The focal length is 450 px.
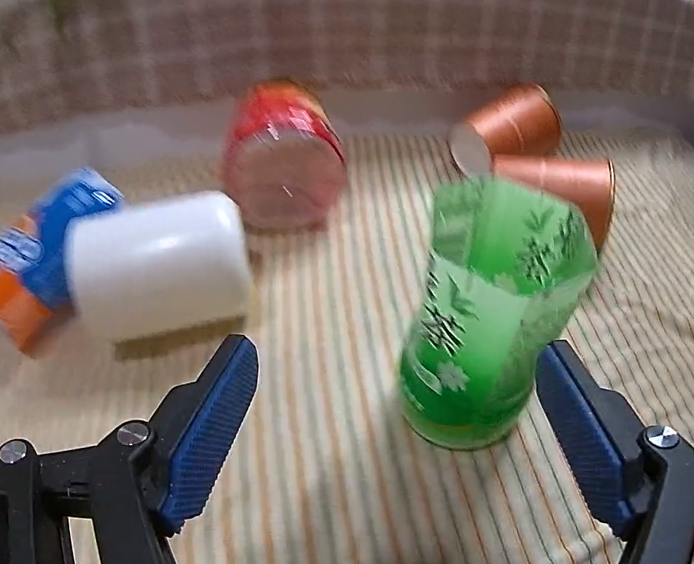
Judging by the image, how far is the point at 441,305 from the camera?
14.6cm

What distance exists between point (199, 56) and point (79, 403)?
0.274m

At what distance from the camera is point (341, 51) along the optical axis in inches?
13.26

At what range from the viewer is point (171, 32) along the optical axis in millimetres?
301

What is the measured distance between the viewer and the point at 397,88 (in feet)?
1.214

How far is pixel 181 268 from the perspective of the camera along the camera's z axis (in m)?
0.219

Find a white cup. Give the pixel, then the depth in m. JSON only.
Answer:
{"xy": [157, 263], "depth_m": 0.216}

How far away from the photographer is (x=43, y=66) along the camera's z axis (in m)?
0.292

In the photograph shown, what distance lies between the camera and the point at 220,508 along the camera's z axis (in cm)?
18.7

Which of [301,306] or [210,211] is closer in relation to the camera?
[210,211]

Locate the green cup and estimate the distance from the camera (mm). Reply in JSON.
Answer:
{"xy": [493, 314], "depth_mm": 134}

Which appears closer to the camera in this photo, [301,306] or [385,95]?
[301,306]

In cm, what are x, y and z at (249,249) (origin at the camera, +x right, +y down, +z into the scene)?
(-6.9, -2.2, 31.1)

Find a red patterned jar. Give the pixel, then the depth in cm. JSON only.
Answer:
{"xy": [282, 160], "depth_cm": 27.7}

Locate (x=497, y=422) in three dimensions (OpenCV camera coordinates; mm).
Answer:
(66, 65, 187)

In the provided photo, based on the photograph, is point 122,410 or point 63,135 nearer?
point 122,410

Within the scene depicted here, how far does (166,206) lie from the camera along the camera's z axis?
23.0 centimetres

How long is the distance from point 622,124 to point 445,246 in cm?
43.8

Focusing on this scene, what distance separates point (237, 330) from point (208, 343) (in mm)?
19

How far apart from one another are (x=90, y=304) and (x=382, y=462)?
0.548 feet
